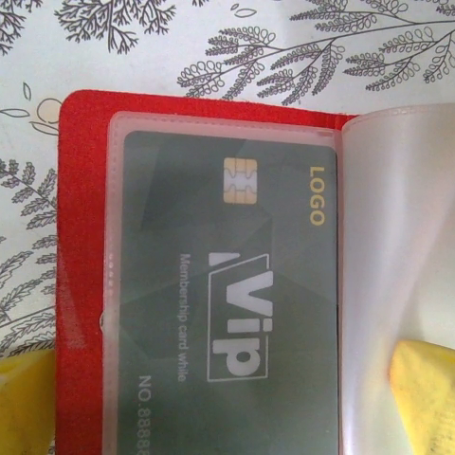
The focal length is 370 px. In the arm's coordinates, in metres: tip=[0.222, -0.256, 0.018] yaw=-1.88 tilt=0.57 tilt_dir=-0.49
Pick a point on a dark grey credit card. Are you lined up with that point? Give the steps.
Dark grey credit card: pixel (229, 307)
Where the gripper would land: (226, 363)
Offset right in the picture ≈ 0.001 m
Offset up in the picture ≈ 0.015 m
Picture right, in the arm's axes = (cos(yaw), sin(yaw)) = (cos(-1.88), sin(-1.88)) = (-0.304, -0.953)
Picture up, in the arm's axes = (-sin(yaw), cos(yaw)) = (0.953, -0.304)
Move = offset right * picture right + offset up * picture up = 0.001 * (-0.304, -0.953) + 0.015 * (0.953, -0.304) = (0.014, -0.006) m
Goal = tip + move = (0.222, -0.256) + (0.014, -0.006) = (0.236, -0.262) m
Length of the move = sqrt(0.014^2 + (-0.006)^2) = 0.015 m
Lined up (within 0.02 m)? 0.015 < 0.02, so yes
